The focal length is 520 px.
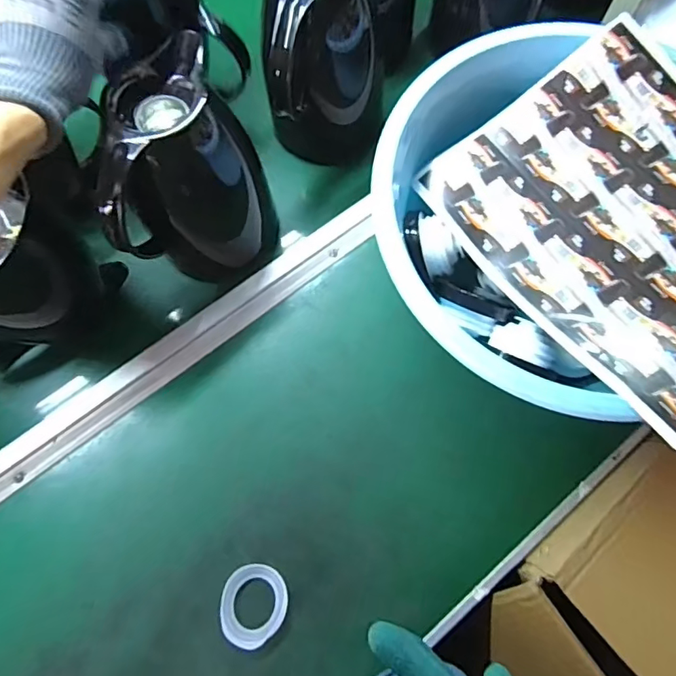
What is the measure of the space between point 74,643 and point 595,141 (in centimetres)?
64.1

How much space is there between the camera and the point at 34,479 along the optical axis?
0.507 meters

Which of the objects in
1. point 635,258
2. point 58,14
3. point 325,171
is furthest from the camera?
point 325,171

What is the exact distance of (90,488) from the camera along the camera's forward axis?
0.502m

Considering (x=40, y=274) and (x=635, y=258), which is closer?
(x=635, y=258)

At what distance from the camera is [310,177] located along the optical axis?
0.607 meters

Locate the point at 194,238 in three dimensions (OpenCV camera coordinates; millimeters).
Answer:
(-135, -96, 505)

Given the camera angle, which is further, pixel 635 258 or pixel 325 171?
pixel 325 171

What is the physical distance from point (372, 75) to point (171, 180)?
0.774 feet

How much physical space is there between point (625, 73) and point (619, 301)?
0.753 feet

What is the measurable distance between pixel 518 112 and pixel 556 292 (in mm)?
192

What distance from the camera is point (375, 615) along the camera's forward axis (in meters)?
0.468

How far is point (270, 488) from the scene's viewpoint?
0.500m

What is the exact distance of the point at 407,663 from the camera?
1.066 feet

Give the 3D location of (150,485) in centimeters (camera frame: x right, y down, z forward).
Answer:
(-16.9, 13.3, 50.0)

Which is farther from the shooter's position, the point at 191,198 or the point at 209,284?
the point at 209,284

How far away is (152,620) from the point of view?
471mm

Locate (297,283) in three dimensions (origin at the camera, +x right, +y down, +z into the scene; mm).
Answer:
(-41, -59, 553)

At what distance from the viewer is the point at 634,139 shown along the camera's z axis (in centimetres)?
46.9

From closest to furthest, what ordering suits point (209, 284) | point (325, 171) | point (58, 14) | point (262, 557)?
point (58, 14), point (262, 557), point (209, 284), point (325, 171)

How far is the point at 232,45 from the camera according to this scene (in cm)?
52.1

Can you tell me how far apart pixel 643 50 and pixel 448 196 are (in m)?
0.231

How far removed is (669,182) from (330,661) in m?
0.513
